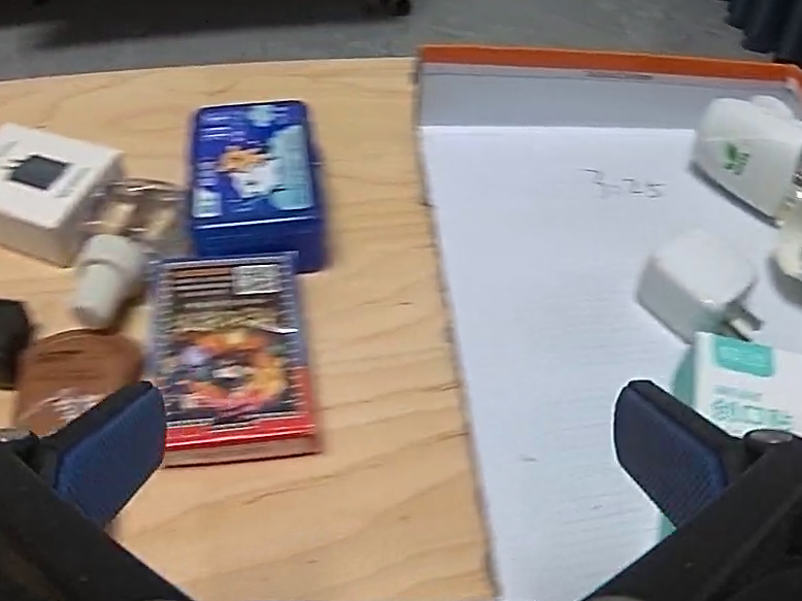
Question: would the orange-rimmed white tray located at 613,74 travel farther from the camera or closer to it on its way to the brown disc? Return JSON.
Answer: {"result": "closer"}

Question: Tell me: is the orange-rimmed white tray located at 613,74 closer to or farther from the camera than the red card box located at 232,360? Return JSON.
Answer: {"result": "farther"}

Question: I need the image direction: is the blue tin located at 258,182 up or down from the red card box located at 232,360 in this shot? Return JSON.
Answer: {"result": "up"}

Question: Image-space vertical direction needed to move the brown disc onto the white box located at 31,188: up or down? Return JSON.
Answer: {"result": "up"}

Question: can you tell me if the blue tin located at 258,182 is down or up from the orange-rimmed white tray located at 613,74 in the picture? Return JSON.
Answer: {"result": "down"}

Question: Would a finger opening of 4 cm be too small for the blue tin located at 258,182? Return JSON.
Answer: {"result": true}

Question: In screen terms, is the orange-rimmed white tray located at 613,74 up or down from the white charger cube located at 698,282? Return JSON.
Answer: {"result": "up"}

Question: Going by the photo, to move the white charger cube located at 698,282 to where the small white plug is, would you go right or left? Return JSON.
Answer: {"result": "left"}

